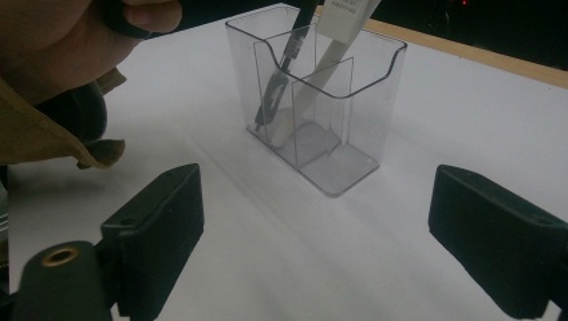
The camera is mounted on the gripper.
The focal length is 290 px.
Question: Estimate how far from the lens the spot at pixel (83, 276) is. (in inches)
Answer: Roughly 2.0 in.

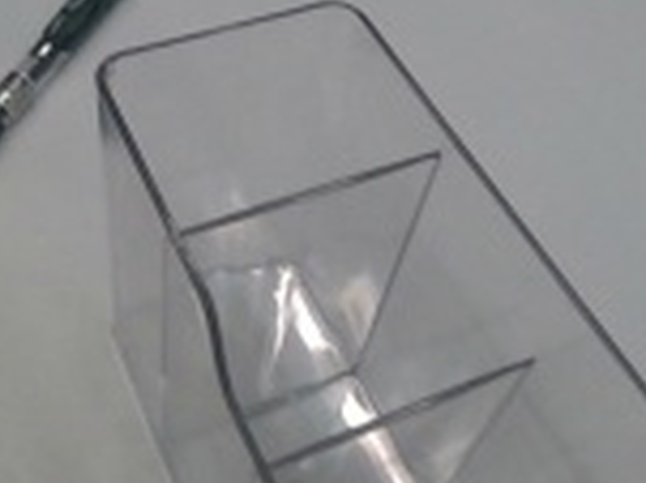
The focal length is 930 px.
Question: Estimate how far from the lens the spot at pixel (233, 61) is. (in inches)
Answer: Roughly 7.8 in.

